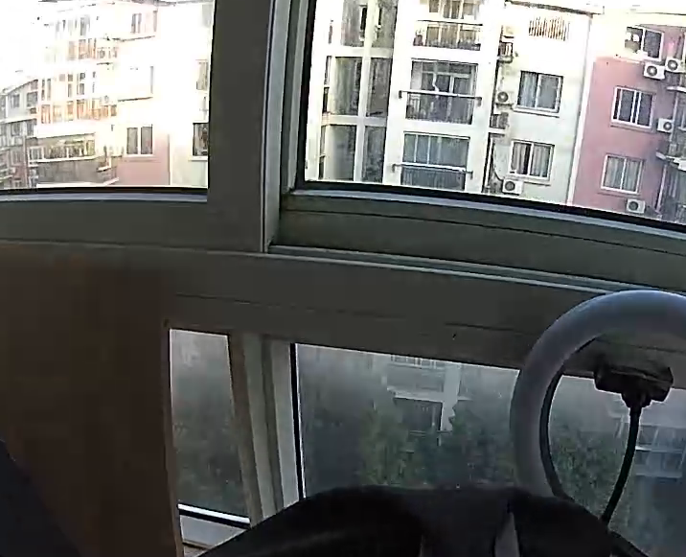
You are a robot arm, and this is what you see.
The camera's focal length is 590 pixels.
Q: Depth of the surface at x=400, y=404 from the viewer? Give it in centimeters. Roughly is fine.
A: 63 cm.
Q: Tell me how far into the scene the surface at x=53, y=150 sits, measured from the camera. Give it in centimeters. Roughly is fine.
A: 63 cm.
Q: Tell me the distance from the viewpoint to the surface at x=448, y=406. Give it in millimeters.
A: 619 mm.
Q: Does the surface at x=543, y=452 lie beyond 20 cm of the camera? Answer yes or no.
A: Yes.
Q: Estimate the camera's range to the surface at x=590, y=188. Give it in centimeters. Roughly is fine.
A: 51 cm.
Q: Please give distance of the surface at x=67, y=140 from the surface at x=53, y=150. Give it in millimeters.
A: 26 mm.
